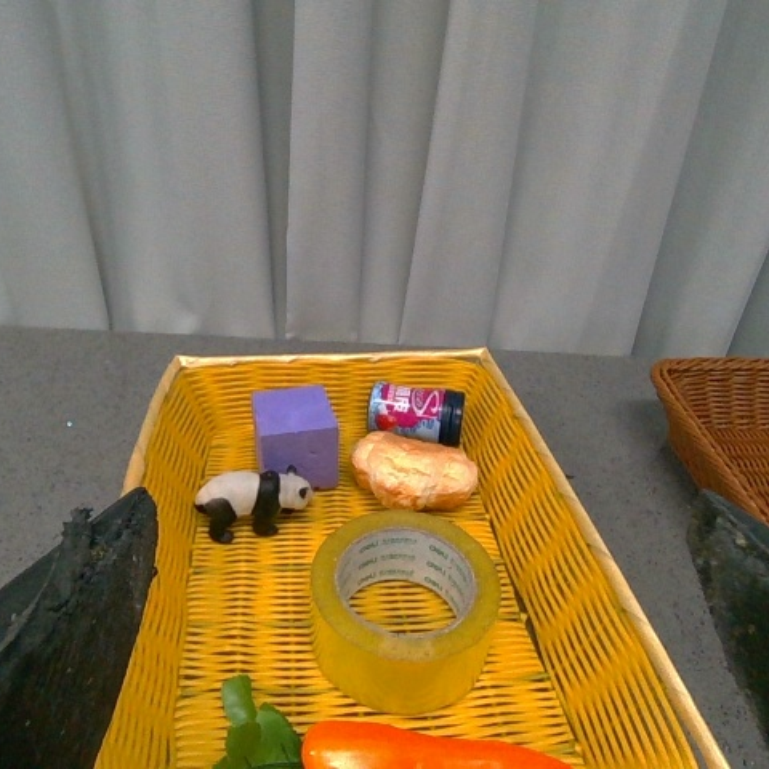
<question>How far do I shift left or right to line up with the yellow basket at (580, 684) in millimetres? Roughly is fine. Count right as positive.</question>
<answer>114</answer>
<question>fingers to the tape at (407, 673) how far
(Unit: millimetres) Roughly is fine.</question>
<answer>261</answer>
<question>What is the depth value of the yellow basket at (580, 684) in millimetres? Roughly is fine.</question>
<answer>354</answer>
